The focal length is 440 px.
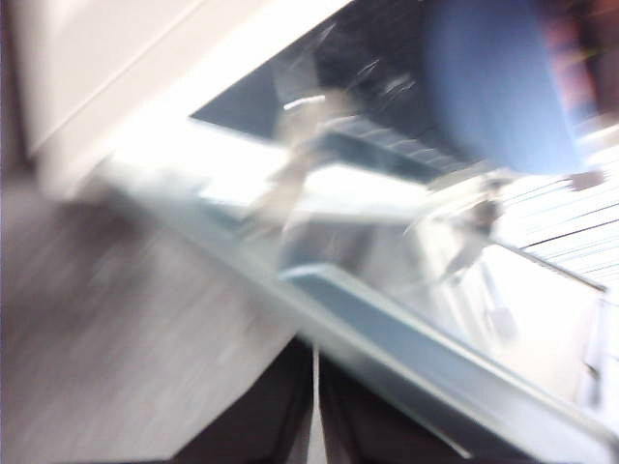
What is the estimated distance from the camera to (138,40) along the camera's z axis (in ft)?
0.395

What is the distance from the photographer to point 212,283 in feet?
0.704

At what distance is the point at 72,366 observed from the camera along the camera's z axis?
152 millimetres

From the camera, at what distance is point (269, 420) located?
7.5 centimetres

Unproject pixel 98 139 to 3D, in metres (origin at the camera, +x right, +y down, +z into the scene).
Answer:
(-0.066, -0.028, 0.134)

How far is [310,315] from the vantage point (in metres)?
0.110

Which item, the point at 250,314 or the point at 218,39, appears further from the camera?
the point at 250,314

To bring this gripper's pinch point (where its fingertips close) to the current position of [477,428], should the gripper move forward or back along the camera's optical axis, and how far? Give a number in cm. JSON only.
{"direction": "back", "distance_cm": 4.1}

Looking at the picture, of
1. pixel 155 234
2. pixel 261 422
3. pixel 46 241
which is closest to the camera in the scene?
pixel 261 422

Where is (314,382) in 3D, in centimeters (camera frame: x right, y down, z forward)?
(0.0, 3.5, 10.2)

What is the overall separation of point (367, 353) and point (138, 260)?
125 millimetres

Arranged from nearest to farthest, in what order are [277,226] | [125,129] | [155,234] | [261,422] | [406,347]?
[261,422], [406,347], [125,129], [155,234], [277,226]

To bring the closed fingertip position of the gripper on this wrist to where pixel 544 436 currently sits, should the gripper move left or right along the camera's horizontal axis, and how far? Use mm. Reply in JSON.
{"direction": "right", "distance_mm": 55}

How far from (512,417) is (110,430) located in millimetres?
132

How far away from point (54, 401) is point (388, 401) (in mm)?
120

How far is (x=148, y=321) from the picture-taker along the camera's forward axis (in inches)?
7.12

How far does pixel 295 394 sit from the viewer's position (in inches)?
3.27

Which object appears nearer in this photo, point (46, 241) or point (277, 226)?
point (46, 241)

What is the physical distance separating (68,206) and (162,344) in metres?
0.066

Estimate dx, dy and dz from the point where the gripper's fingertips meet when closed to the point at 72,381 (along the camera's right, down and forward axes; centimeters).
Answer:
(-8.3, 2.4, 1.8)

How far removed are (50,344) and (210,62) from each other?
0.109 meters

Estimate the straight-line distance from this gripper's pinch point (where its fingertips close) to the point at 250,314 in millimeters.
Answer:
103

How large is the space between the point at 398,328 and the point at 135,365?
4.30 inches

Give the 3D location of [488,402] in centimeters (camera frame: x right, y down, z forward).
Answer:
(4.1, 4.0, 10.4)

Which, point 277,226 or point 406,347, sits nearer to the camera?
point 406,347

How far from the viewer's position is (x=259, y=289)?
12.1 cm

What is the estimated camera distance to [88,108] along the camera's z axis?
134mm
